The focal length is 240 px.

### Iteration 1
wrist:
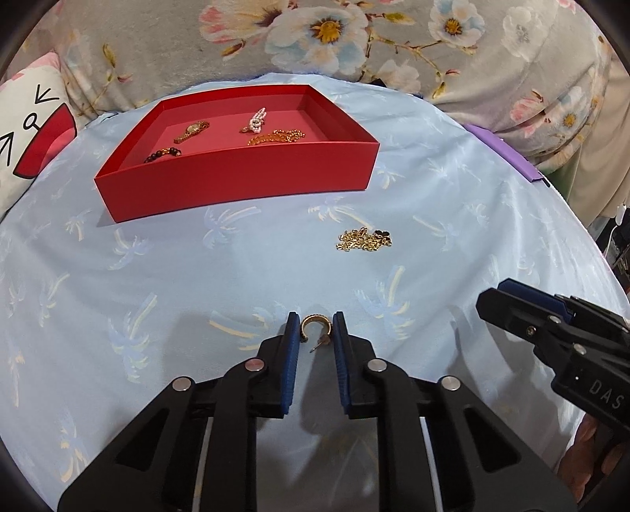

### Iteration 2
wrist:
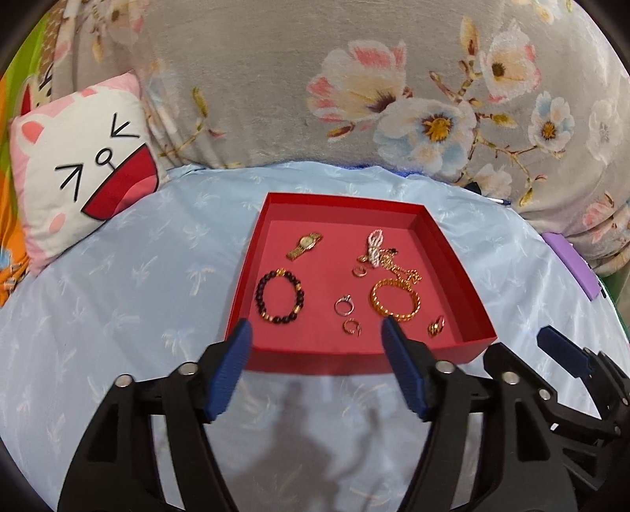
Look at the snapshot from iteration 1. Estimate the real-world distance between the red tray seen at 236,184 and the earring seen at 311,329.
0.12 m
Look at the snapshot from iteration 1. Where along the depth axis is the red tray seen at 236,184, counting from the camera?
0.18 m
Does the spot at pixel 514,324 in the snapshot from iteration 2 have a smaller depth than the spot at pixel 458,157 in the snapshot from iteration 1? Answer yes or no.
yes
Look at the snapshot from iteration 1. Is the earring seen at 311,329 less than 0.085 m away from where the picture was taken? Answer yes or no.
no
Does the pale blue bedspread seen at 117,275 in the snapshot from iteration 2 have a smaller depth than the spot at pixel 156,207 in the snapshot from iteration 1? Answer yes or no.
no
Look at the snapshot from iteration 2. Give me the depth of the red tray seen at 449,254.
0.27 m
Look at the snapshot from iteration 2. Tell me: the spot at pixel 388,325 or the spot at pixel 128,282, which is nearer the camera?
the spot at pixel 388,325
